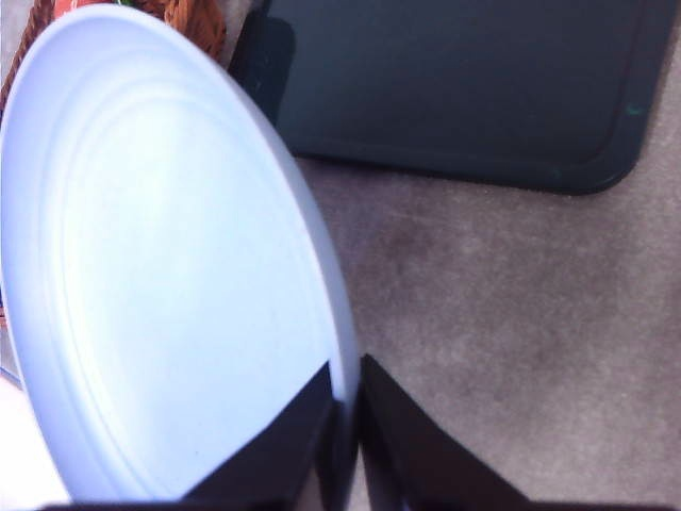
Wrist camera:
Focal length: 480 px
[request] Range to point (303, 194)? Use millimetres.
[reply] 94 millimetres
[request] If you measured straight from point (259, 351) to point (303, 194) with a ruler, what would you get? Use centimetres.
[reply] 6.7 centimetres
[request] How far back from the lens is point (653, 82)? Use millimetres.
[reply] 213 millimetres
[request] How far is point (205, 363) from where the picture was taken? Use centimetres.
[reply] 16.5 centimetres
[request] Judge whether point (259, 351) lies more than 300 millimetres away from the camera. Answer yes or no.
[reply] no
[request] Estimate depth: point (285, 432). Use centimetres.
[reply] 8.3 centimetres
